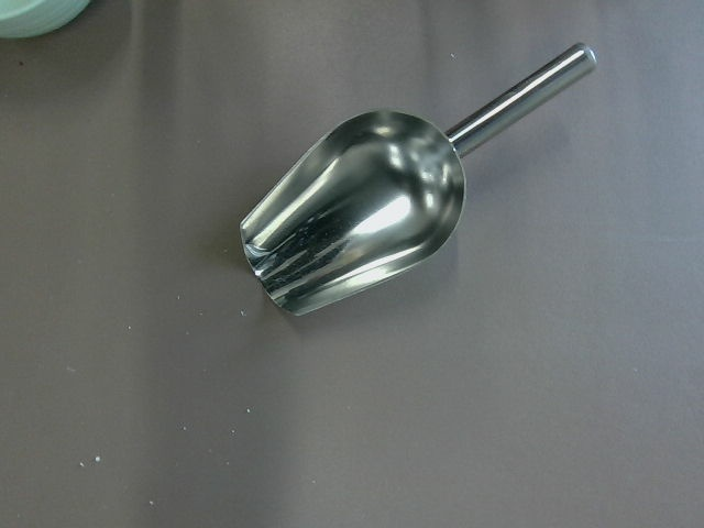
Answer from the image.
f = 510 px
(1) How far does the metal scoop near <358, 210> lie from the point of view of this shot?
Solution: roughly 31.7cm
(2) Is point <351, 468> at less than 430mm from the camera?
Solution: yes
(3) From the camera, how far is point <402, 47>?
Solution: roughly 35.1cm
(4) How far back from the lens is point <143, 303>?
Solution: roughly 33.9cm
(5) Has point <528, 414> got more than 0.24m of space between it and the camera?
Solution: yes
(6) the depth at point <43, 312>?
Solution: roughly 33.9cm
